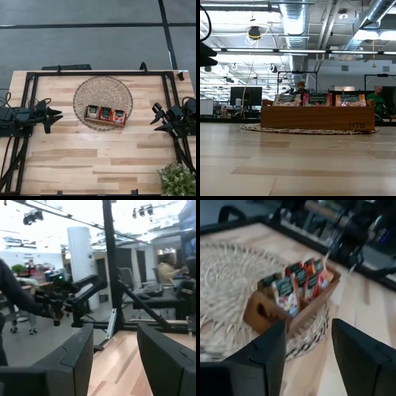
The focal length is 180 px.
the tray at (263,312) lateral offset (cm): left: 6
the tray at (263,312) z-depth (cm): 27
